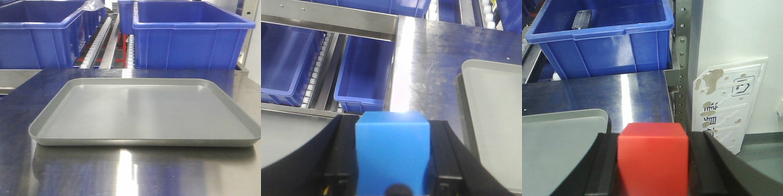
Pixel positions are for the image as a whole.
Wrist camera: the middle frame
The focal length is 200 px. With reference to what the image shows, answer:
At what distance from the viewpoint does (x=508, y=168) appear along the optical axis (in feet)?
0.97

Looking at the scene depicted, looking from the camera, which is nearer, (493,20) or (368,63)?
(493,20)

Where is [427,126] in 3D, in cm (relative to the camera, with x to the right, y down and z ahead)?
(1.8, 1.7, 8.8)

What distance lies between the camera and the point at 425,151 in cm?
8.9

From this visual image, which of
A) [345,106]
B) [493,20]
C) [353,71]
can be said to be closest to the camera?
[493,20]

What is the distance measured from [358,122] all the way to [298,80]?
0.87 meters

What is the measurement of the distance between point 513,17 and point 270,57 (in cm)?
111.2

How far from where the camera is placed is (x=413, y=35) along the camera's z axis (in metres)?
0.47

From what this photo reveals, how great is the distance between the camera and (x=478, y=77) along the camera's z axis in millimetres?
403

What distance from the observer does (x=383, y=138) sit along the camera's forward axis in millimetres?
87

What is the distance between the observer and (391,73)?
1.292 ft

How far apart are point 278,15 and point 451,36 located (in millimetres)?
472

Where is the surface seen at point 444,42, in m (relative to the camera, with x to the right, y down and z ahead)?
(0.132, -0.107, 0.464)

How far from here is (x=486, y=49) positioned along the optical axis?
464 mm

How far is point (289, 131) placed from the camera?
108.4 centimetres

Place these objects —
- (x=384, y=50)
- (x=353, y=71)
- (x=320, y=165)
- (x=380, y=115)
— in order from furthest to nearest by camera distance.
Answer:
(x=384, y=50) → (x=353, y=71) → (x=380, y=115) → (x=320, y=165)

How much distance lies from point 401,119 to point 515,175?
0.29 m

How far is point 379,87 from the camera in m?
1.02

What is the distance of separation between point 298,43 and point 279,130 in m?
0.50

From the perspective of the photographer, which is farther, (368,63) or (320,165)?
(368,63)

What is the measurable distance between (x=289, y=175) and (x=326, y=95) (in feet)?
3.25

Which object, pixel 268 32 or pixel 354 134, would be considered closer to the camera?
pixel 354 134

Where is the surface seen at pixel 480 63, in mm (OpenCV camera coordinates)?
(189, -51, 410)
